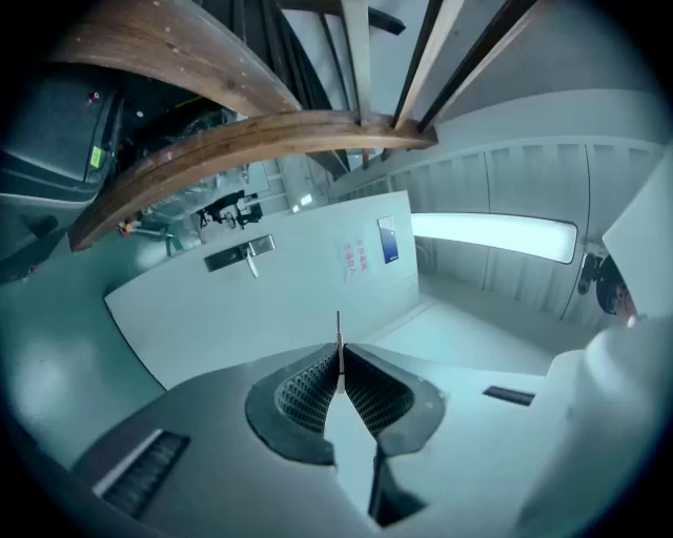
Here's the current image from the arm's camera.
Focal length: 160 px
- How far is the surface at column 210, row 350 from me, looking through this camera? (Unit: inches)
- Approx. 25.8 inches
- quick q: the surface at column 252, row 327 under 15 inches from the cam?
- No
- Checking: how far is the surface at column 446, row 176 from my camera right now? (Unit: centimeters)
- Approx. 106.3 centimeters
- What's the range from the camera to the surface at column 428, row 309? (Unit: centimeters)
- Approx. 110.2 centimeters
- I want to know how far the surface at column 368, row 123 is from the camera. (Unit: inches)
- Approx. 24.1 inches
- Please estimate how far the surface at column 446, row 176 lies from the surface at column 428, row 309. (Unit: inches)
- Approx. 43.7 inches
